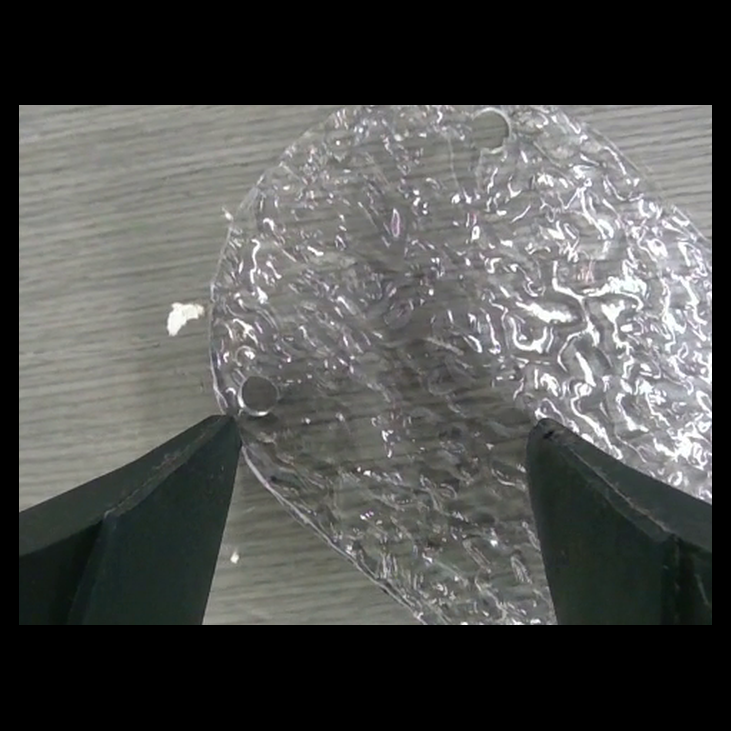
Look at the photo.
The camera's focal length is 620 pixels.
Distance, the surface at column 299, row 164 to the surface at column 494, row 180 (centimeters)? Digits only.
4.7
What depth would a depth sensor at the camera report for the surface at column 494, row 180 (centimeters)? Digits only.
14.7
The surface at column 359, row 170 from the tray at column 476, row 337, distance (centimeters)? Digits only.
4.9
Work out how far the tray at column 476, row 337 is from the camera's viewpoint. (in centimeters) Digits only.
15.1
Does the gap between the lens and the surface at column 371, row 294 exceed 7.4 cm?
Yes.
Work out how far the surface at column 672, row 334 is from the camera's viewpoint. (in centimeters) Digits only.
14.6
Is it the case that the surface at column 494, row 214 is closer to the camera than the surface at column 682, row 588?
No.
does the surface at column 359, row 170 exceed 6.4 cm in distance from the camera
Yes.
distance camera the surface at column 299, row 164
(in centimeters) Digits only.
14.9
